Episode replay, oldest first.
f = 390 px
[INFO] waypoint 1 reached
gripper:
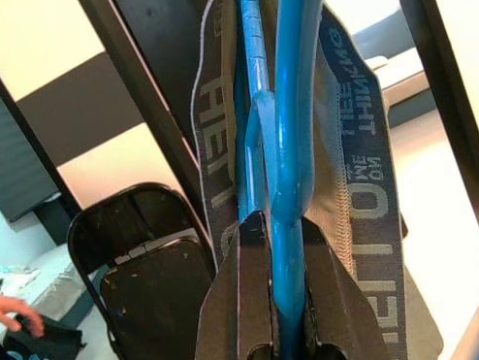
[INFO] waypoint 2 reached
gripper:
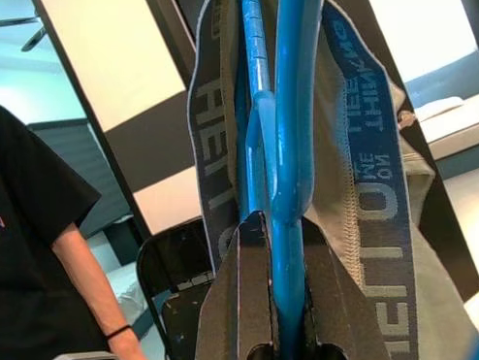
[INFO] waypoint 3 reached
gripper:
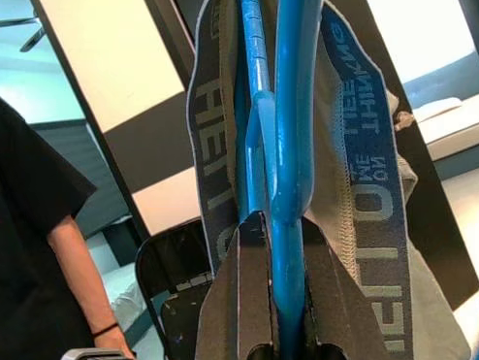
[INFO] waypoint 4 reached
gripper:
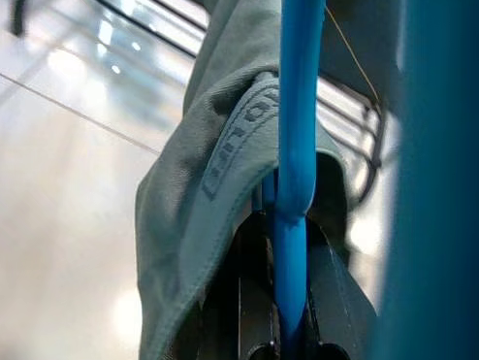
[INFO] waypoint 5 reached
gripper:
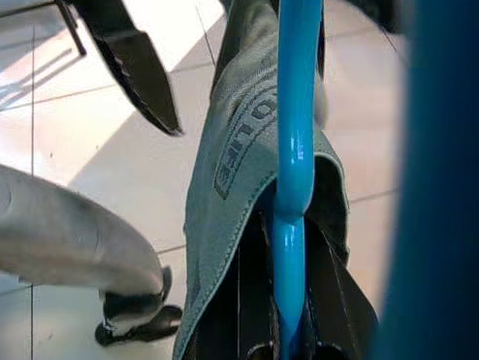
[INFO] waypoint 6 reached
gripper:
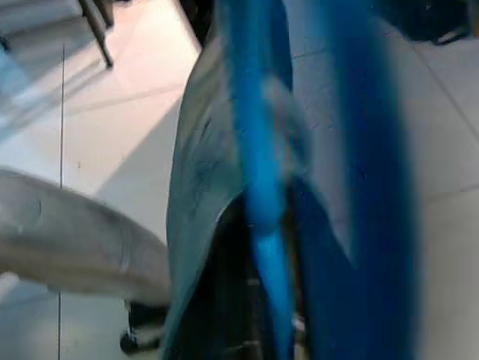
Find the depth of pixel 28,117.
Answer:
124.2 cm
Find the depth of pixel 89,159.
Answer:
109.5 cm
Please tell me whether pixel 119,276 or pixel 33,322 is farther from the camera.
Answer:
pixel 33,322
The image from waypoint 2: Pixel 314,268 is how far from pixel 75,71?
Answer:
119.2 cm
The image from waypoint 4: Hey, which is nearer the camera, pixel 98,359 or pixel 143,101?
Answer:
pixel 98,359
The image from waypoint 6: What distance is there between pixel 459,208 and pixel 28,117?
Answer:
125.1 cm
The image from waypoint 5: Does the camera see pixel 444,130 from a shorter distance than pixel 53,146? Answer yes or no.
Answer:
yes
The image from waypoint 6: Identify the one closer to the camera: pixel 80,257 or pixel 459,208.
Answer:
pixel 80,257
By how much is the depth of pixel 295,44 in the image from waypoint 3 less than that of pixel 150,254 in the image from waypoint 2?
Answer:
110.5 cm
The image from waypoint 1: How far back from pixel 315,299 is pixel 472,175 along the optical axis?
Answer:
102.1 cm
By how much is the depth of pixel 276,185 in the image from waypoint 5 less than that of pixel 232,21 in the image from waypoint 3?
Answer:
7.0 cm
